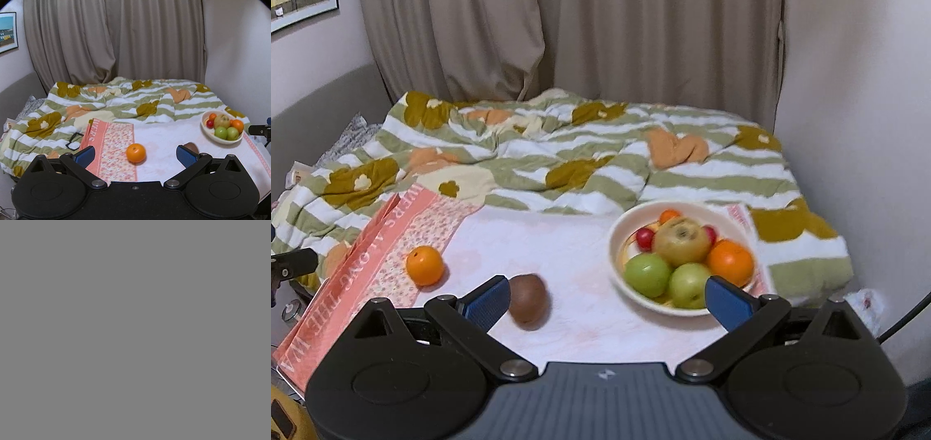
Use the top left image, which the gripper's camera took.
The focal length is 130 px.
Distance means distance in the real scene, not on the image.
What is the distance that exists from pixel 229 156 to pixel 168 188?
65mm

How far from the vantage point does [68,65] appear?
120.4cm

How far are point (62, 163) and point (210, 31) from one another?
62.69 inches

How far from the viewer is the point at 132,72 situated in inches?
58.04

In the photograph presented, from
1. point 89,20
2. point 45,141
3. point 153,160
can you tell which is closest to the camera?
point 153,160

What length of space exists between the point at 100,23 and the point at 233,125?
137.8 centimetres

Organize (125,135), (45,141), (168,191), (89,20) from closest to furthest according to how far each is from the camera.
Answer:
(168,191)
(125,135)
(45,141)
(89,20)

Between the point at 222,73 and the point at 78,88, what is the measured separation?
141.6 cm

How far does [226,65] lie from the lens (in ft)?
3.003

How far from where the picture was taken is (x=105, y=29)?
103.4 centimetres

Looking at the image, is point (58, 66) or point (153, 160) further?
point (58, 66)

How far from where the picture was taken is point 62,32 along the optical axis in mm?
969

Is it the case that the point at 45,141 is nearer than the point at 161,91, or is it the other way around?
the point at 45,141

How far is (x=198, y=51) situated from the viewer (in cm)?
126.8

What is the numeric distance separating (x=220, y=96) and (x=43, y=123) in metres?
1.667

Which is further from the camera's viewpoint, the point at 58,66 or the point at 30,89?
the point at 58,66

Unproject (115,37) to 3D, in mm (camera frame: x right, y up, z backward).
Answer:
(-228, 886, -1174)

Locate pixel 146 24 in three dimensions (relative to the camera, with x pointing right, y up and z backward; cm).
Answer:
(11.6, 103.4, -111.1)

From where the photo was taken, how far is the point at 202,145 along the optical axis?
38.6 centimetres

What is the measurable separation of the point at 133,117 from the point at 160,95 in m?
0.322

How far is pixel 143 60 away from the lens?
1383 millimetres

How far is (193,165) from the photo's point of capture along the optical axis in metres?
0.080

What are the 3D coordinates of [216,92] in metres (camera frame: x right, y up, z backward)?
(0.897, 0.284, -1.191)
